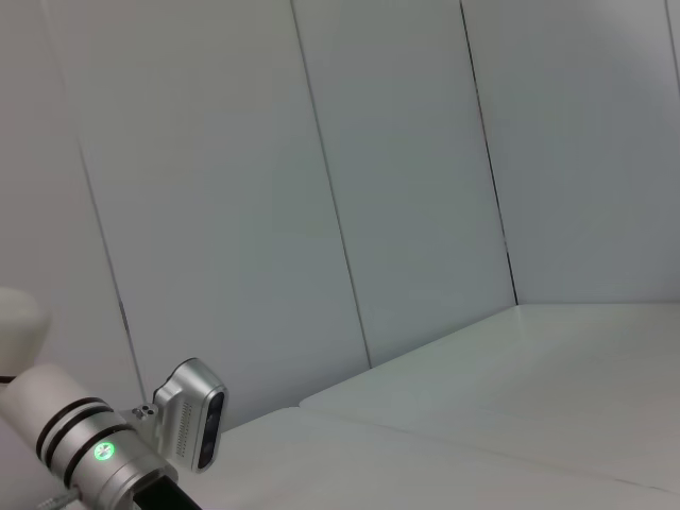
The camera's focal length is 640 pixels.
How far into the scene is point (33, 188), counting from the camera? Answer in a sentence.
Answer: Relative to the camera, point (33, 188) sits at a depth of 92.5 cm.
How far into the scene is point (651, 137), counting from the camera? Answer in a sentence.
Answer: Relative to the camera, point (651, 137) sits at a depth of 110.9 cm.
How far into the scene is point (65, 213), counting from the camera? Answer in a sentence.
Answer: Relative to the camera, point (65, 213) sits at a depth of 94.3 cm.
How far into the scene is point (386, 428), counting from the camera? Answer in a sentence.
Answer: Relative to the camera, point (386, 428) sits at a depth of 83.9 cm.
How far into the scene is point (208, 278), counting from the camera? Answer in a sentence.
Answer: Relative to the camera, point (208, 278) sits at a depth of 104.2 cm.
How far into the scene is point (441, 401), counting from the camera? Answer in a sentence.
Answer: Relative to the camera, point (441, 401) sits at a depth of 90.2 cm.
